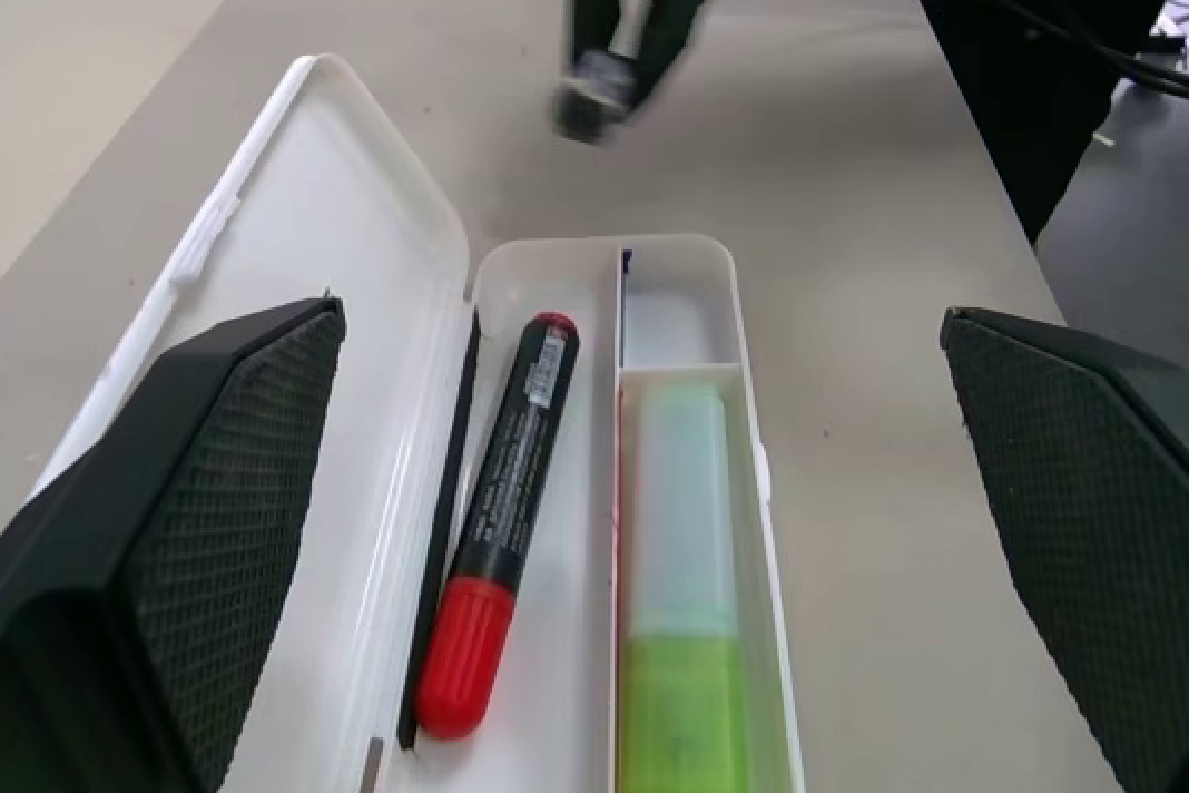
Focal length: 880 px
Operator: If you nudge a selection box from the case lid to the green marker near (684, 702) on this image using arrow keys, do you press left or right?
Robot: right
Operator: Would the case lid get closer to the centre if the camera's view shifted right?
Robot: no
Operator: If the aim is to nudge the green marker near (684, 702) so it ends up nearer the red marker near (477, 607), should the gripper contact the green marker near (684, 702) on its right or left side from the camera's perspective?
Robot: right
Operator: If a banner gradually covered the image from the top down, which of the green marker near (684, 702) or the case lid would be hidden first?
Robot: the case lid
